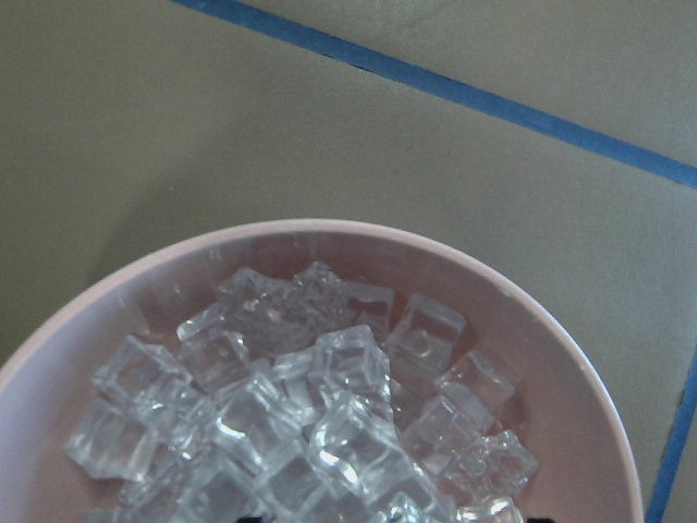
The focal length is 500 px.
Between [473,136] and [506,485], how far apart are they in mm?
155

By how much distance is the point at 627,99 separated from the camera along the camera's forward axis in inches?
9.94

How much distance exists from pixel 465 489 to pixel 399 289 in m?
0.08

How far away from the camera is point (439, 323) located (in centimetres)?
18.9

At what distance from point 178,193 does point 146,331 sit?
7.4 centimetres

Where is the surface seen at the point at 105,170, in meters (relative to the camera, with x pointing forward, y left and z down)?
(0.225, 0.109, -0.040)

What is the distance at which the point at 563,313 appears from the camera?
25.1cm

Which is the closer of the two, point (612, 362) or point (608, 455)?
point (608, 455)

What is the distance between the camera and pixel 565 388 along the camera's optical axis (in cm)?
16.0

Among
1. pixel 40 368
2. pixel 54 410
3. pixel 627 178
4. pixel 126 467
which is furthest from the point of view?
pixel 627 178

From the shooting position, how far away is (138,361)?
178 mm

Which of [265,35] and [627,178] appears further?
[627,178]

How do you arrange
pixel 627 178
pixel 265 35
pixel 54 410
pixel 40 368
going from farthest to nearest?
pixel 627 178, pixel 265 35, pixel 54 410, pixel 40 368

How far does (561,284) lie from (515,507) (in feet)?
0.36

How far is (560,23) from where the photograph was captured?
0.811 feet

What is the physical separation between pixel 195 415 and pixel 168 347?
0.092ft

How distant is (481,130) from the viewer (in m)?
0.24

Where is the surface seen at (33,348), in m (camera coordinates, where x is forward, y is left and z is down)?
(0.130, 0.082, 0.023)

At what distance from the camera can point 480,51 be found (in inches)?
9.57

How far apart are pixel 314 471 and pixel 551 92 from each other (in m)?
0.20

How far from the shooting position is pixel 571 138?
9.82 inches

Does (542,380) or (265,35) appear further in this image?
(265,35)

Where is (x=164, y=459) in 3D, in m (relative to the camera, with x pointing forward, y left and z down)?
(0.181, 0.067, 0.072)
